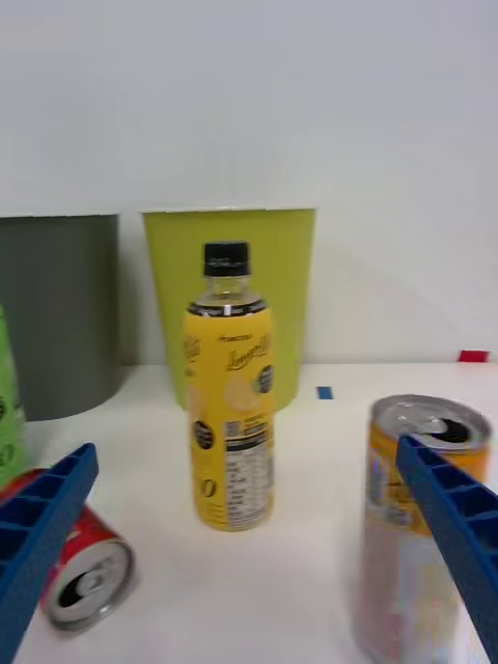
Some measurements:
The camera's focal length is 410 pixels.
How far is the yellow bottle at (228,342) to the can at (93,568) in inches? Number only. 5.9
check: width of the yellow bottle at (228,342) < 4 in? yes
length the yellow bottle at (228,342) please
I need it in inches. Number only. 8.0
